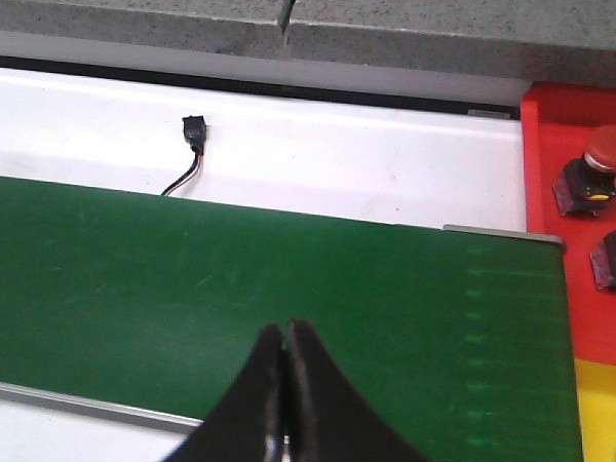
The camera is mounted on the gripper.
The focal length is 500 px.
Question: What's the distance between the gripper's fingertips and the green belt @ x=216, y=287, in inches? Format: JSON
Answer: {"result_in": 8.8}

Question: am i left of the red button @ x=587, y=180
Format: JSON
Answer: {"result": true}

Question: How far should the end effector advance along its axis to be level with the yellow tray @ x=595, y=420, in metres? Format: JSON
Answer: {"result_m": 0.175}

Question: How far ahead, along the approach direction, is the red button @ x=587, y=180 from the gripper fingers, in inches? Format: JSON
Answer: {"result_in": 10.8}

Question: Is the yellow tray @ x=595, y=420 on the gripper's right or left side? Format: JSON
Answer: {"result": "right"}

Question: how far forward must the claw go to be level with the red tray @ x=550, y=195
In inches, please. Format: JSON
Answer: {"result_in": 12.2}

